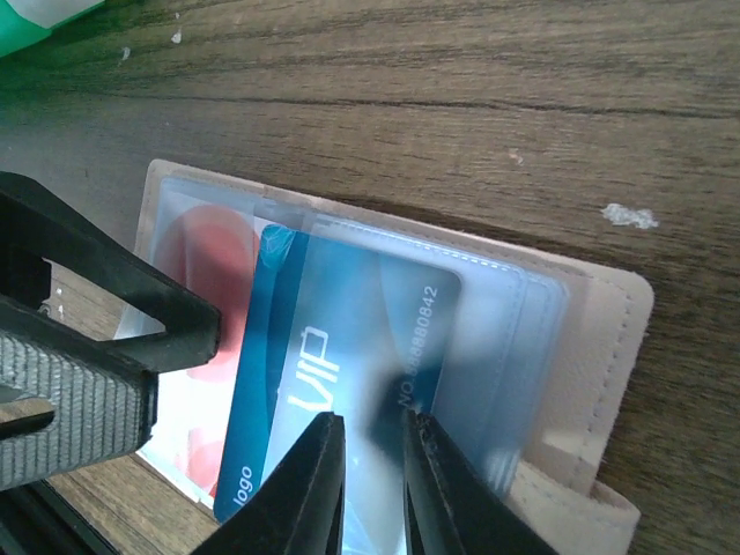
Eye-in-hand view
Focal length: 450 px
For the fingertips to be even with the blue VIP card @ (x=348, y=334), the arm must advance 2 centimetres.
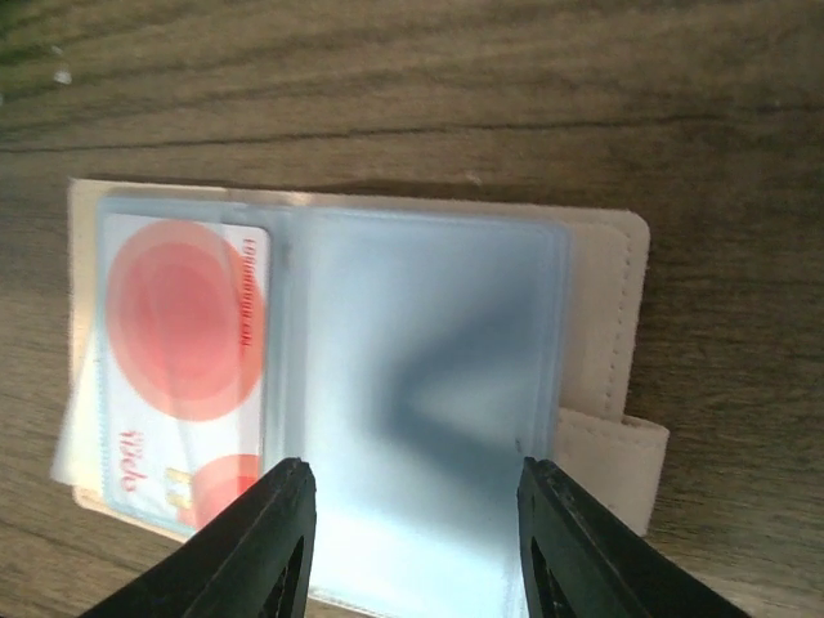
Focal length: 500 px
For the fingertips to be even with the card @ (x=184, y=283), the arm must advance 5 centimetres.
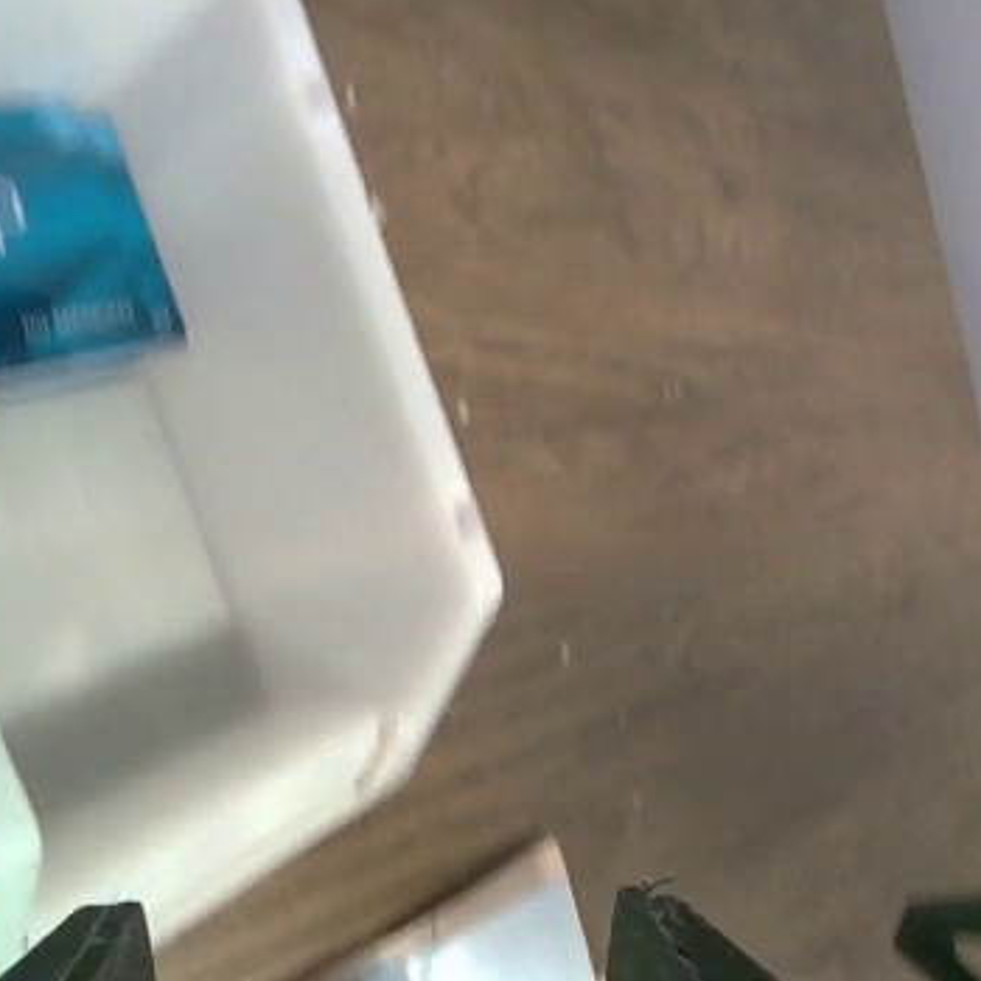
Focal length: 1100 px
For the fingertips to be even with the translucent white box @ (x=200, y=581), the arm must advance 17 centimetres.
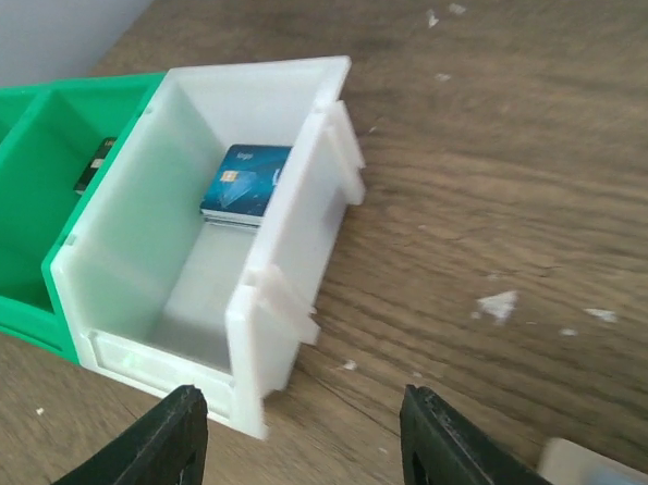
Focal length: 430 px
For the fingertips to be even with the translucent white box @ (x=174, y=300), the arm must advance 17 centimetres.
